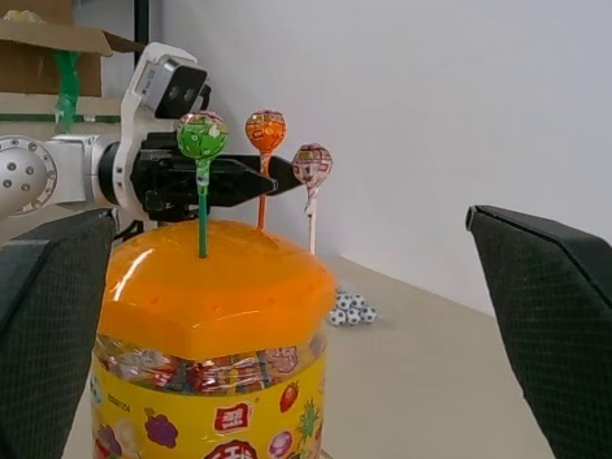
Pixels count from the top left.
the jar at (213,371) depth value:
24.5 cm
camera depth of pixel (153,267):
26.8 cm
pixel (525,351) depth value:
8.5 cm
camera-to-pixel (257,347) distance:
25.3 cm
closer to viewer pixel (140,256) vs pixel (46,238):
pixel (46,238)
